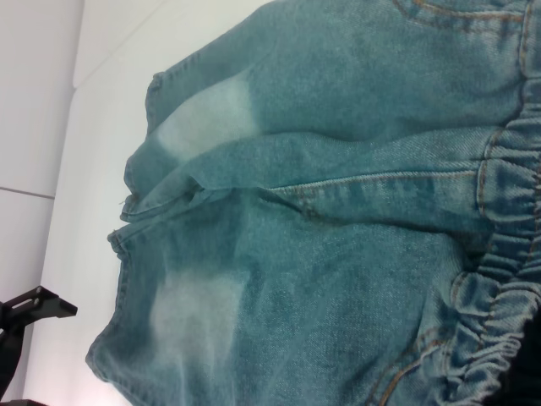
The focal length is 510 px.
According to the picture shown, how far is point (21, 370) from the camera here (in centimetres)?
81.2

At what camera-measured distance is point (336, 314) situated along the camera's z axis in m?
0.299

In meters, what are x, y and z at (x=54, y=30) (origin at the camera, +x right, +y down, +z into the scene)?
(-0.390, -0.306, 0.911)

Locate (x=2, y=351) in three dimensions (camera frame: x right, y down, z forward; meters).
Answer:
(-0.193, 0.104, 0.365)

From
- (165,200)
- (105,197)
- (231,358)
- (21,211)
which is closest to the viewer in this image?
(231,358)

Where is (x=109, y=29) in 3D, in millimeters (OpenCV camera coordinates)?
(-258, -271, 800)

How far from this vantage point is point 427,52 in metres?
0.245

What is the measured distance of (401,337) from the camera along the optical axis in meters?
0.260

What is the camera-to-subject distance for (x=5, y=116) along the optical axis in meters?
0.845

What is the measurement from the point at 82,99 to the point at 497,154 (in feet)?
2.511

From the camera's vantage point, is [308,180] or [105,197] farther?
[105,197]

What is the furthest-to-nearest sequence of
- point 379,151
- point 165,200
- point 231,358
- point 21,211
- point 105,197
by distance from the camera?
point 21,211, point 105,197, point 165,200, point 231,358, point 379,151

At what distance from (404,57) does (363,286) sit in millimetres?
123

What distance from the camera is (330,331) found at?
301 millimetres

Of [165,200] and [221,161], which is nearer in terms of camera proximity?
[221,161]

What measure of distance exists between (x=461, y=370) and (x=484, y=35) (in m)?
0.148

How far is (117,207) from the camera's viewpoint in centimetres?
63.0

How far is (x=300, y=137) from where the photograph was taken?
328 millimetres

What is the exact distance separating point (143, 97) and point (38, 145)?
34.4 centimetres

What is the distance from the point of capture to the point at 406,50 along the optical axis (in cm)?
25.3

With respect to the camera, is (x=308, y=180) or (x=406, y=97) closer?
(x=406, y=97)

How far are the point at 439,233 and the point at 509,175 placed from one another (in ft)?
0.155

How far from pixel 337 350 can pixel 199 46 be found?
14.12 inches
